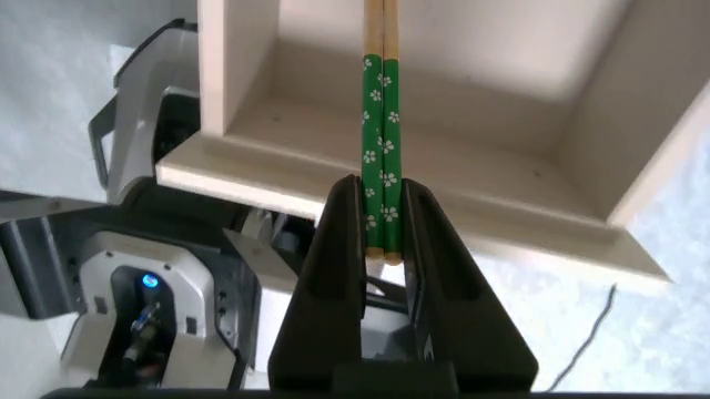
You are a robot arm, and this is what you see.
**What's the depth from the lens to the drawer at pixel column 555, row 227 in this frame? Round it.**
0.30 meters

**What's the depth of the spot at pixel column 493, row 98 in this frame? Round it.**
0.40 meters

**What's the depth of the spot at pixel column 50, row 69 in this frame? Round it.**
0.83 meters

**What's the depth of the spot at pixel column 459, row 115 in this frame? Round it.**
0.41 meters

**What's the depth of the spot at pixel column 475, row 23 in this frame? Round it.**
0.36 meters

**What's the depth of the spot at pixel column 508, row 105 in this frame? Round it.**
0.40 meters

